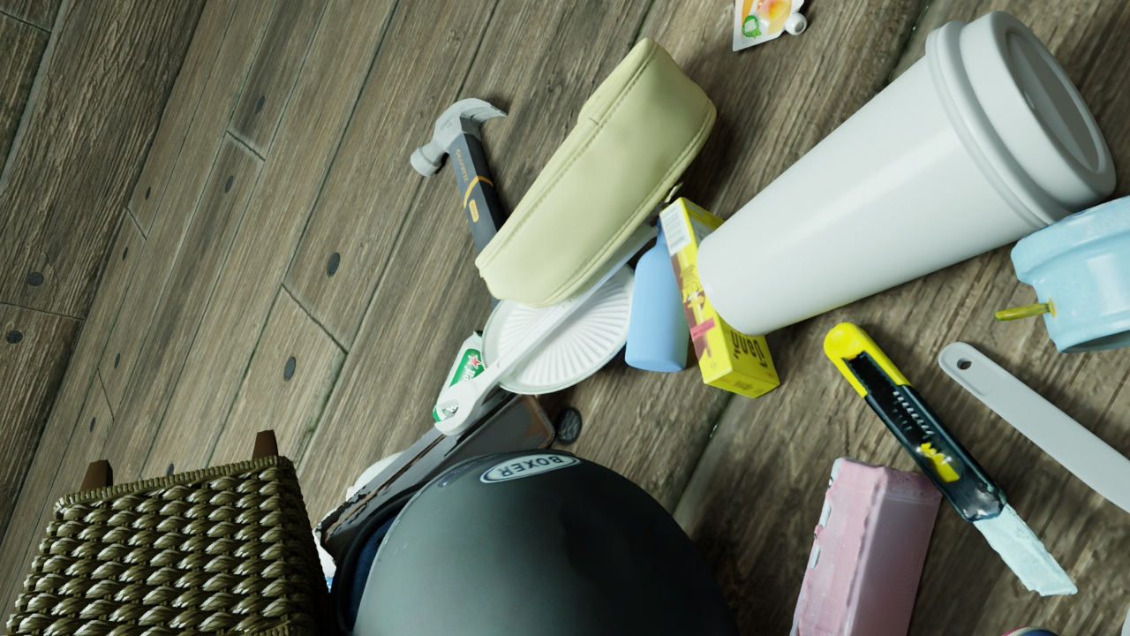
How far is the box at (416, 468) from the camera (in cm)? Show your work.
Endpoints: (316, 540), (540, 406)
Real size ≈ 22.7 cm
Apparent size = √((540 - 316)² + (540 - 406)²) = 261 px
Focal length ≈ 810 px
Depth = focal length · real size / apparent size = 810 · 22.7 / 261 = 70.4 cm
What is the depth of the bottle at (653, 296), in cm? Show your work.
Endpoints: (660, 220), (641, 369)
Real size ≈ 12.0 cm
Apparent size = √((660 - 641)² + (369 - 220)²) = 150 px
Depth = focal length · real size / apparent size = 810 · 12.0 / 150 = 64.8 cm
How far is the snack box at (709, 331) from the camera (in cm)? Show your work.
Endpoints: (680, 198), (746, 397)
Real size ≈ 15.5 cm
Apparent size = √((746 - 680)² + (397 - 198)²) = 210 px
Depth = focal length · real size / apparent size = 810 · 15.5 / 210 = 59.8 cm
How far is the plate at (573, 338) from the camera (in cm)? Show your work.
Endpoints: (482, 358), (630, 314)
Real size ≈ 13.6 cm
Apparent size = √((630 - 482)² + (358 - 314)²) = 154 px
Depth = focal length · real size / apparent size = 810 · 13.6 / 154 = 71.5 cm
